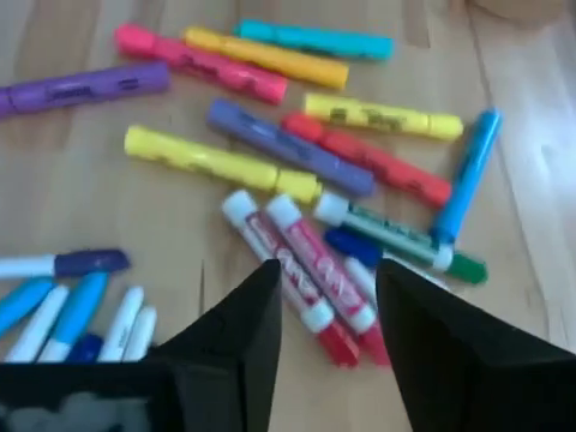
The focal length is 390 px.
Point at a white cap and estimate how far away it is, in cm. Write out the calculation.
Pixel: (331, 209)
Opposite edges: (318, 201), (346, 215)
Apparent span = √((346 - 318)² + (215 - 201)²) = 31 px
Actual span ≈ 1.9 cm
Distance = focal length × actual span / apparent span = 390 × 1.9 / 31 = 23.9 cm
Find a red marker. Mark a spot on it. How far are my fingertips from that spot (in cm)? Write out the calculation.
Where the fingertips would meet: at (336, 282), depth ≈ 10.9 cm
Red marker: at (403, 175), depth ≈ 26.4 cm
Forward = object depth - fingertip depth = 26.4 - 10.9 = 15.5 cm
Right of the fingertips ≈ 6.0 cm
Down from the fingertips ≈ -4.5 cm
Distance = √(forward² + right² + down²) = √(15.5² + 6.0² + (-4.5)²) = 17.2 cm
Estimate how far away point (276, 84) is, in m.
0.269
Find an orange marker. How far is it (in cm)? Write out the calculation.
Pixel: (303, 66)
Opposite edges: (183, 36), (345, 77)
Apparent span = √((345 - 183)² + (77 - 36)²) = 167 px
Actual span ≈ 11.7 cm
Distance = focal length × actual span / apparent span = 390 × 11.7 / 167 = 27.3 cm
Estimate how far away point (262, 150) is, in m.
0.265
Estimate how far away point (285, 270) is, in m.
0.235
